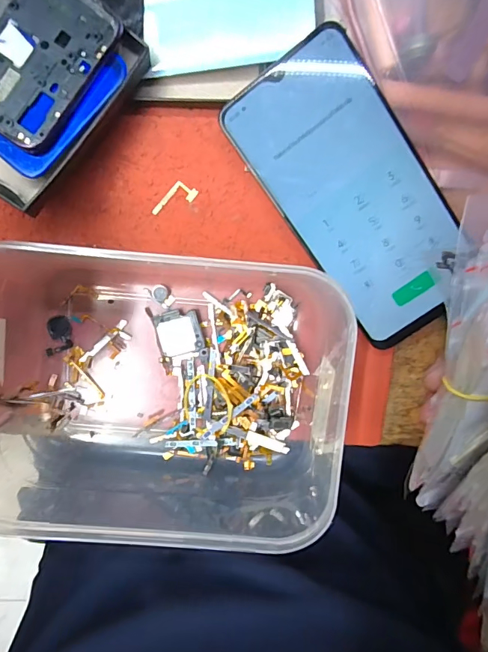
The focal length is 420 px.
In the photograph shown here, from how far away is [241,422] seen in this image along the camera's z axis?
244 mm

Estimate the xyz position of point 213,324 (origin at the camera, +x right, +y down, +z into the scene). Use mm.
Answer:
(-17, -1, 241)

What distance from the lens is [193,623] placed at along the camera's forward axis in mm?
234

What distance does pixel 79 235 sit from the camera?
0.235 meters

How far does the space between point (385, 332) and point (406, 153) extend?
0.093 m

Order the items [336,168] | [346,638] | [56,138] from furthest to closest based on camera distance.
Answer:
1. [346,638]
2. [336,168]
3. [56,138]

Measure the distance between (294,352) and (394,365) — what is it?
0.068m

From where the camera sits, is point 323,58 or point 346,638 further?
point 346,638

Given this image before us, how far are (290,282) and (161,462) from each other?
0.427ft

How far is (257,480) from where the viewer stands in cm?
25.3

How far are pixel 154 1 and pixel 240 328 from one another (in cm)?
16.7

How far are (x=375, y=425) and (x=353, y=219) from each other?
124 millimetres

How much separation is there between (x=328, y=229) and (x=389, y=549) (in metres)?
0.233

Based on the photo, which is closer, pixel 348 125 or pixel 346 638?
pixel 348 125

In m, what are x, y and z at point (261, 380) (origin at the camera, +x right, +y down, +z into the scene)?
(0.010, 0.031, 0.242)

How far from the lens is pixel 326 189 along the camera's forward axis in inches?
8.51

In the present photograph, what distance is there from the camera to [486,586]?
172 millimetres

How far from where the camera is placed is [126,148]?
0.228m

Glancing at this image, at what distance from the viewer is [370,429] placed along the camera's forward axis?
0.258 meters

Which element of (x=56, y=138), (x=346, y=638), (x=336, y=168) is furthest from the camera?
(x=346, y=638)

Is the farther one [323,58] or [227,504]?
[227,504]

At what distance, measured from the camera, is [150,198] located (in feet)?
0.763

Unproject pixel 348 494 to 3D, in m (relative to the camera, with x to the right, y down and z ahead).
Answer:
(0.082, 0.132, 0.330)
